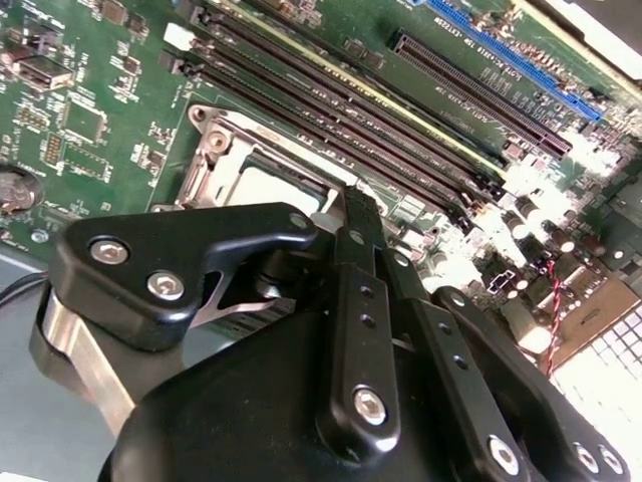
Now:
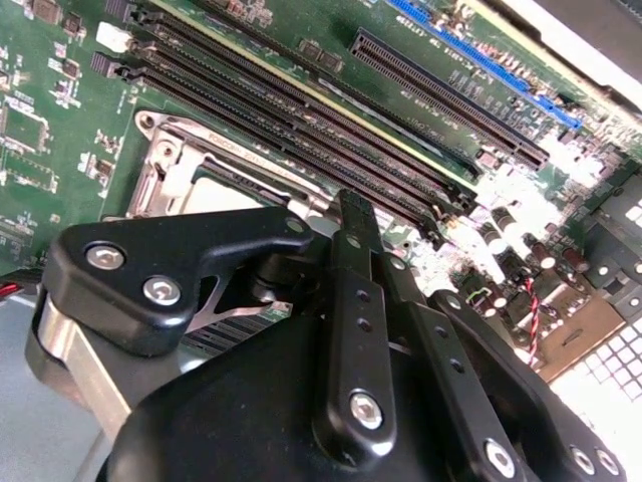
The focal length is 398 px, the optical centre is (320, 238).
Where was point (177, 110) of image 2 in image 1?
[227, 104]
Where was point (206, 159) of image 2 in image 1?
[254, 149]
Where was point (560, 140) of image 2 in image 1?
[580, 132]
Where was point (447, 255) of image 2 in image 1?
[473, 240]
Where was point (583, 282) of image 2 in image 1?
[599, 266]
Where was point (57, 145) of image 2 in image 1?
[113, 137]
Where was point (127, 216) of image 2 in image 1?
[176, 204]
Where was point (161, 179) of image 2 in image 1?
[210, 169]
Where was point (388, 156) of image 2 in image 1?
[422, 147]
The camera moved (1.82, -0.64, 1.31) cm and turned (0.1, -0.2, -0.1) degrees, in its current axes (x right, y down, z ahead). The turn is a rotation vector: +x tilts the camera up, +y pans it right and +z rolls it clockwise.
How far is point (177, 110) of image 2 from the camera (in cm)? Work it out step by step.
Match in image 1: (227, 104)
Lens distortion: small
With the camera's turn undone = (227, 104) rotated by (-0.1, 0.2, 0.1) degrees = (229, 105)
Disparity in x = 229 - 177 = 52 px
Pixels from centre = 229 - 320 = -91 px
Depth = (focal length · move right - pixels from centre · move ahead) / disparity = (398 · 1.82 - (-91) · 1.31) / 52 = (724.36 - (-119.21)) / 52 = 843.57 / 52 = 16.2 cm
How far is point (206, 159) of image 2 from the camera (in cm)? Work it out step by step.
Match in image 1: (254, 149)
Lens distortion: small
With the camera's turn undone = (254, 149) rotated by (-0.1, 0.2, 0.1) degrees = (256, 150)
Disparity in x = 256 - 206 = 50 px
Pixels from centre = 256 - 320 = -64 px
Depth = (focal length · move right - pixels from centre · move ahead) / disparity = (398 · 1.82 - (-64) · 1.31) / 50 = (724.36 - (-83.84)) / 50 = 808.2 / 50 = 16.2 cm
